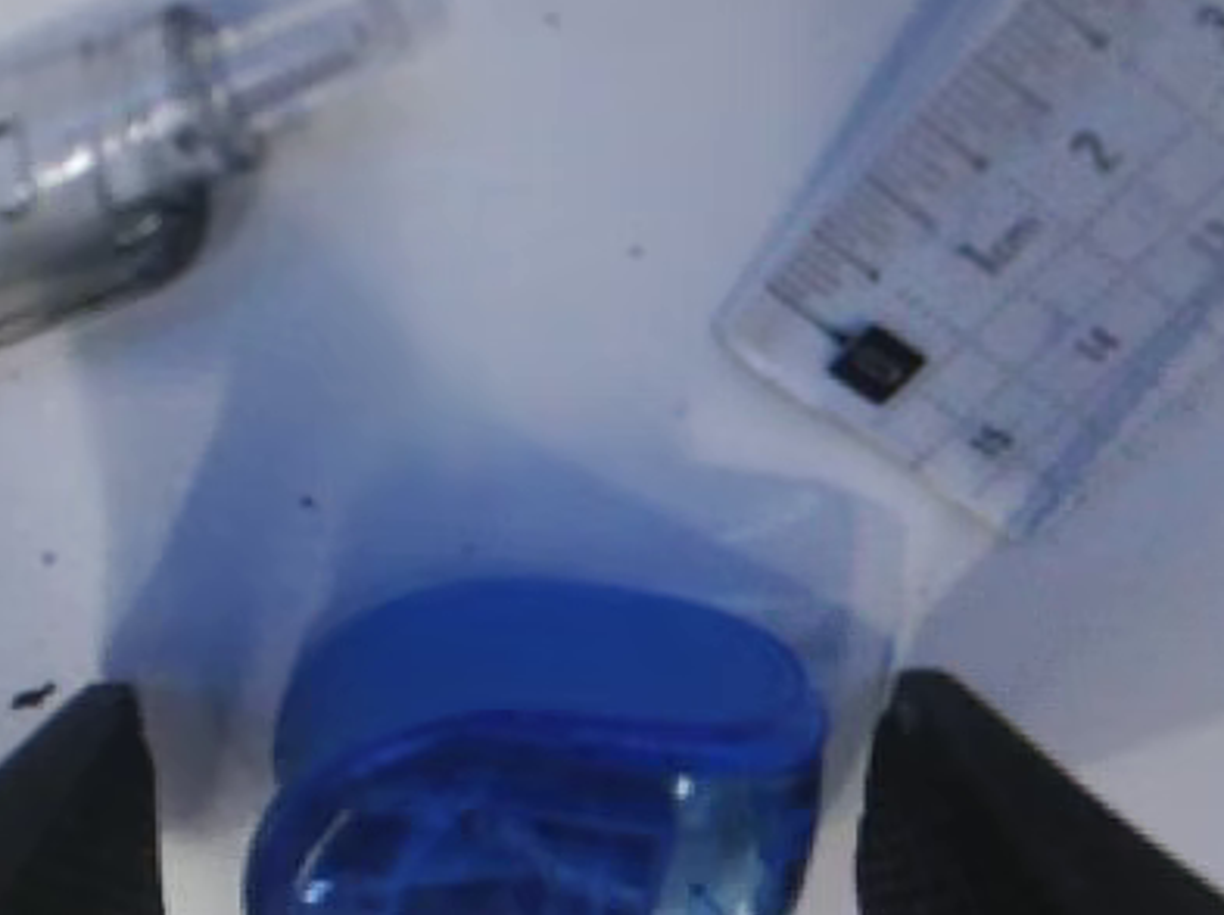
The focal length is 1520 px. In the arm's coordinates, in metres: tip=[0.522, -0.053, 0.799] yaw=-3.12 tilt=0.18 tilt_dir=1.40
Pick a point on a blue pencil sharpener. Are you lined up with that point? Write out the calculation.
Blue pencil sharpener: pixel (527, 869)
Going straight down, the gripper lands at: (502, 721)
Error right in the picture ≈ 0.002 m
Error up in the picture ≈ 0.003 m
Picture right, in the arm's axes = (cos(yaw), sin(yaw)) = (cos(-3.12), sin(-3.12)) = (-1.000, -0.022)
Picture up, in the arm's axes = (-sin(yaw), cos(yaw)) = (0.022, -1.000)
Move = error right · picture right + error up · picture up = 0.002 · (-1.000, -0.022) + 0.003 · (0.022, -1.000) = (-0.002, -0.003) m
Target = tip + move = (0.522, -0.053) + (-0.002, -0.003) = (0.520, -0.056) m
Length of the move = √((-0.002)² + (-0.003)²) = 0.004 m
Lined up (within 0.02 m)? 0.004 < 0.02, so yes
